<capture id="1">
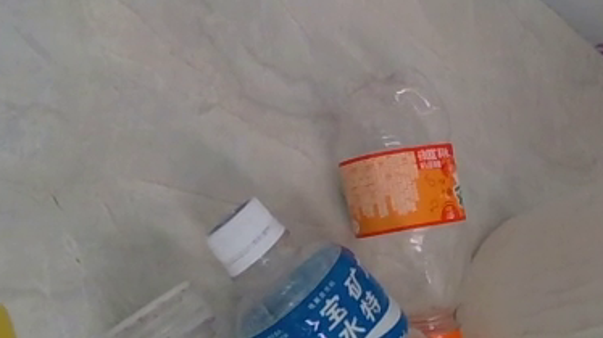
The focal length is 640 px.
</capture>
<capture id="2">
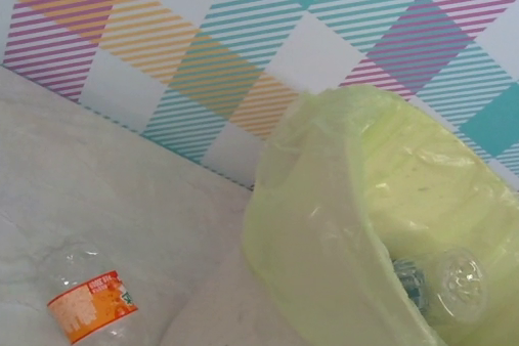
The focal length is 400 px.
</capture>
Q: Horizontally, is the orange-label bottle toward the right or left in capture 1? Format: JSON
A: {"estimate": "right"}
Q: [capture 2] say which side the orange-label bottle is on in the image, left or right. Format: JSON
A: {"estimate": "left"}
